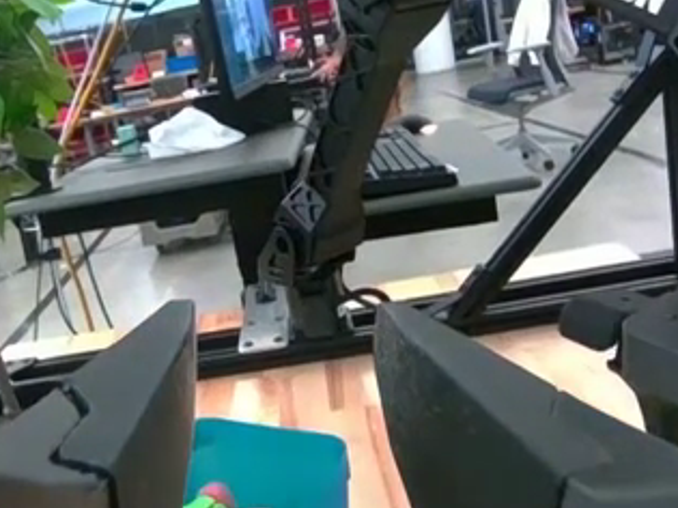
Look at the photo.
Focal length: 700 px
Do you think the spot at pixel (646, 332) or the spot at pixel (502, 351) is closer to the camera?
the spot at pixel (646, 332)
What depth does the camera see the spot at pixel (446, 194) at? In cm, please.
about 103.9 cm
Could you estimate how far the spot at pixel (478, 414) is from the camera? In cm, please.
about 7.6 cm
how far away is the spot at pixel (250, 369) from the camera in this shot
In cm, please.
about 79.0 cm
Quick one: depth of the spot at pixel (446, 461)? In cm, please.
about 8.4 cm
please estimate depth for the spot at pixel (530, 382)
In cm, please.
about 8.2 cm
